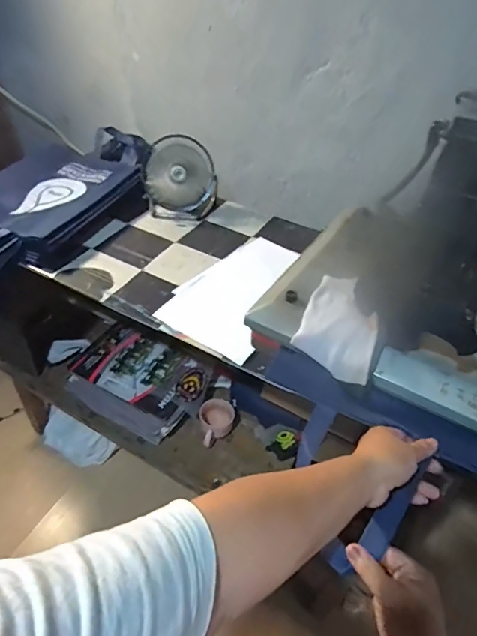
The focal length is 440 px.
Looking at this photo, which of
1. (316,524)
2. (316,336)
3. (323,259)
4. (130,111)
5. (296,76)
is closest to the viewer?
(316,524)

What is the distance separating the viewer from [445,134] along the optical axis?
0.802m

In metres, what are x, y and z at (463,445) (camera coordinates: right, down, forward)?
(0.266, 0.151, 0.518)

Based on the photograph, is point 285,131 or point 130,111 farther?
point 130,111

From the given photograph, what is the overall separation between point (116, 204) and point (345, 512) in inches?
36.85

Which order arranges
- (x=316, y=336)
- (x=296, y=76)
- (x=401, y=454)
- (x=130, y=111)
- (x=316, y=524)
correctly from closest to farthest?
1. (x=316, y=524)
2. (x=401, y=454)
3. (x=316, y=336)
4. (x=296, y=76)
5. (x=130, y=111)

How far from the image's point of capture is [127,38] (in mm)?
1259

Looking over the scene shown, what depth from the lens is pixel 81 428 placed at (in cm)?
143.3

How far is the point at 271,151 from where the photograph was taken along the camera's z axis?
119.2cm

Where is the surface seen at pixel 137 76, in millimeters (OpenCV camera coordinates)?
(-304, -727, 1323)

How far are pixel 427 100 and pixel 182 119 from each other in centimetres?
68.2

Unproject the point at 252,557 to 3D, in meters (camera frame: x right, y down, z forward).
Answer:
(0.010, 0.166, 0.304)

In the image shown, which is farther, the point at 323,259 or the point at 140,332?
the point at 140,332

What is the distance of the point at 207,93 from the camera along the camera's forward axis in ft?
4.107

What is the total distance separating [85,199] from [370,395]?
88.9cm

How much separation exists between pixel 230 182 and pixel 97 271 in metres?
0.537

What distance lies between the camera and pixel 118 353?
1.279 metres

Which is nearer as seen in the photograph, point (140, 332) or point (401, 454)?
point (401, 454)

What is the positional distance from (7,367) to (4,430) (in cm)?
30.2

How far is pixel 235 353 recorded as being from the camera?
0.929 metres

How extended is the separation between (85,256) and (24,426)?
866 mm

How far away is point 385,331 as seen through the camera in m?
0.552

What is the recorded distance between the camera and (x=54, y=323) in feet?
5.023
